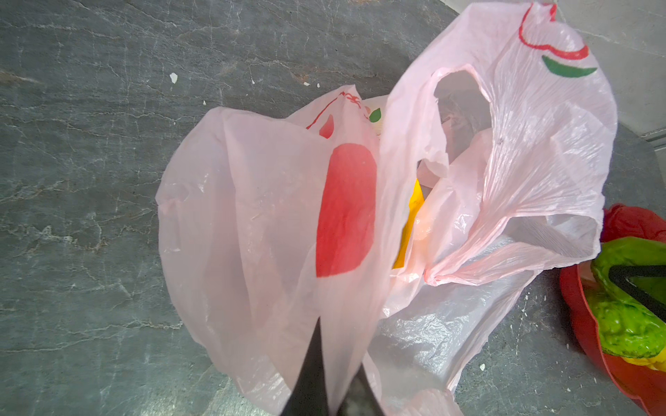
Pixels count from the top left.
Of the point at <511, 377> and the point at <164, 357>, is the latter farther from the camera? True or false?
False.
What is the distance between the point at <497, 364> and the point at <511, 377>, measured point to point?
Straight-line distance, the point at <497, 364> to the point at <511, 377>: 0.023m.
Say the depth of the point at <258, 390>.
The point at <258, 390> is at a depth of 0.175m.
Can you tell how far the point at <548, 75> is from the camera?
From the viewpoint of this photo, the point at <548, 75> is 0.144m away.
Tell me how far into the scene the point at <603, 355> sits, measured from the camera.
The range from the camera to the point at <603, 355> is 0.260m.
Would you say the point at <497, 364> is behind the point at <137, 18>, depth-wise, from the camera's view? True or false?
True.
